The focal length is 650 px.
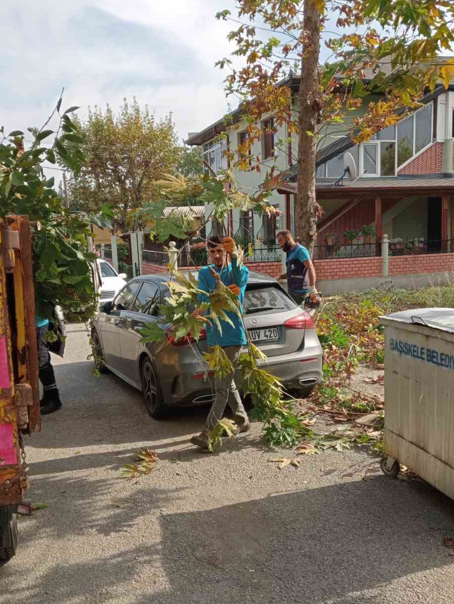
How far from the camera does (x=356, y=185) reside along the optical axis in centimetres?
2330

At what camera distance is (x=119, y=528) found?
4631mm

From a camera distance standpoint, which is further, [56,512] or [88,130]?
[88,130]

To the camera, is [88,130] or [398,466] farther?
[88,130]

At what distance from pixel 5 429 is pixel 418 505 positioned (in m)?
3.20

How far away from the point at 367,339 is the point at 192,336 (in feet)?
17.2

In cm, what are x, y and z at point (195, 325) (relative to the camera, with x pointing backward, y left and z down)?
(-568, 27, 20)

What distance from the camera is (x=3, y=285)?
2894mm

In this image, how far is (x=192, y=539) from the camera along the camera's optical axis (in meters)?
4.39

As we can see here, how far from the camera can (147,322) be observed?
24.0 ft

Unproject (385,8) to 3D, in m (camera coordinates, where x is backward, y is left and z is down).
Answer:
(-5.90, -1.41, -2.60)

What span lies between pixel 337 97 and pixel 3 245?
921 cm

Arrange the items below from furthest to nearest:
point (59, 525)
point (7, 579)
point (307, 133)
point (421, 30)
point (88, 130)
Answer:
point (88, 130)
point (307, 133)
point (421, 30)
point (59, 525)
point (7, 579)

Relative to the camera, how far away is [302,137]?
10.5 metres

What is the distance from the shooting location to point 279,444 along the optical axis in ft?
20.8

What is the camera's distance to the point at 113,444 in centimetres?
663

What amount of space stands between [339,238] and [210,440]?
20.1 metres

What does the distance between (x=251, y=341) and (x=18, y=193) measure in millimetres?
3458

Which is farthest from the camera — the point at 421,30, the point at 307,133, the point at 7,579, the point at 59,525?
the point at 307,133

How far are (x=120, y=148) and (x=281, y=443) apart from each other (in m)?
33.1

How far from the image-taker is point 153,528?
4597 mm

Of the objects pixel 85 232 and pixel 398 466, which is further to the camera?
pixel 398 466

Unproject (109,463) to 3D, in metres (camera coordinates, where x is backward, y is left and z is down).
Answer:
(-6.07, 1.11, 1.52)
